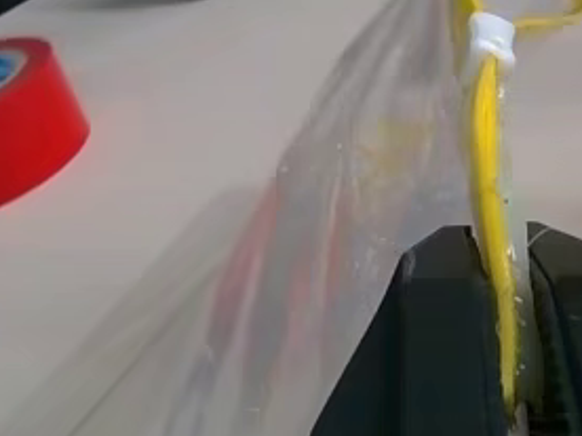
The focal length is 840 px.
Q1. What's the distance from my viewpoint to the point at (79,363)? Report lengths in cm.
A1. 27.3cm

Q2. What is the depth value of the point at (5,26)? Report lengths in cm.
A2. 62.9cm

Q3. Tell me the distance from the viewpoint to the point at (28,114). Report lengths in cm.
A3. 39.2cm

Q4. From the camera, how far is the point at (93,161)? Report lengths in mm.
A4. 400mm

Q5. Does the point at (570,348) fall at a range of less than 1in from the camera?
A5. nope

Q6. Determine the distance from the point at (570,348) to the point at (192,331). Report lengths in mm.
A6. 207mm

